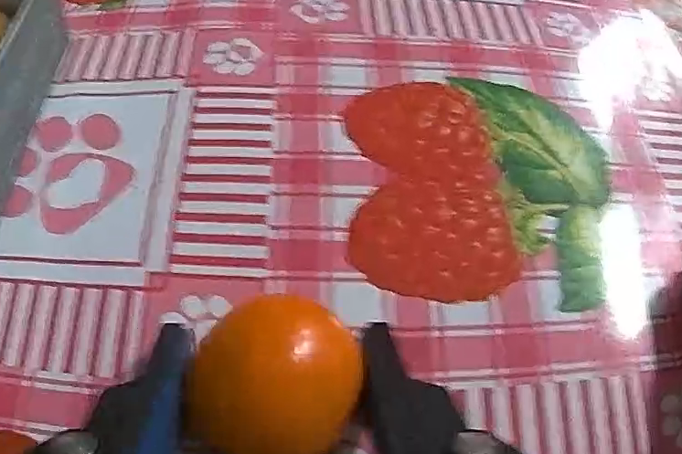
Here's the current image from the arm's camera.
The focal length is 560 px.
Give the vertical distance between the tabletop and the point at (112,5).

0 mm

